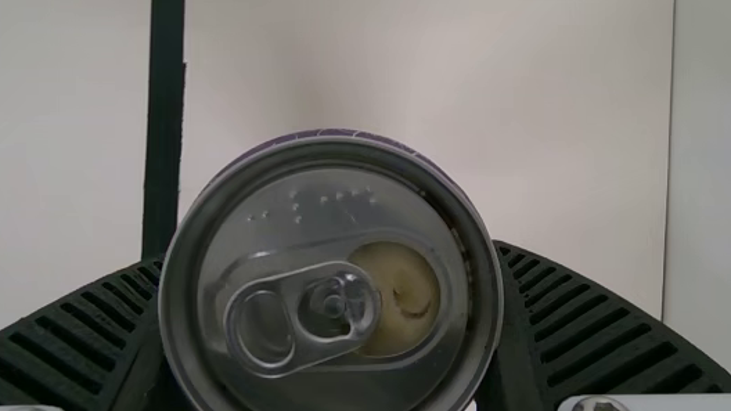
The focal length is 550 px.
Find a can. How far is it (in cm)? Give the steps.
Position in the image: (327, 202)
Edges: (180, 225), (482, 376)
Size in the image = √((482 - 180)² + (376 - 225)²) = 338 px
Real size ≈ 5.4 cm
Depth = focal length × real size / size in the image = 550 × 5.4 / 338 = 8.8 cm
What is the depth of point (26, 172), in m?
0.293
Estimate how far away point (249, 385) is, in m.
0.088
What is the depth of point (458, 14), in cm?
32.8
